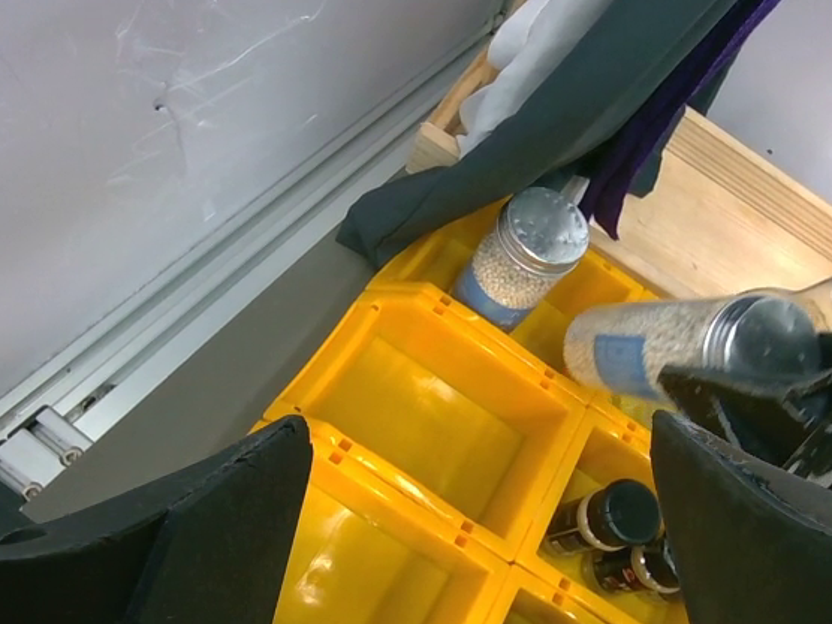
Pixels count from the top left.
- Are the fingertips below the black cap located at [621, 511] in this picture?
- no
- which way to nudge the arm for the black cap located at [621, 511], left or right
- right
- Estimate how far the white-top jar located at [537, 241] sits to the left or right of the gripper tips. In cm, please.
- 3.5 cm to the right
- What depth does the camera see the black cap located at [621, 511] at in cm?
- ~35.4 cm
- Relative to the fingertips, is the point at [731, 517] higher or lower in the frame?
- lower
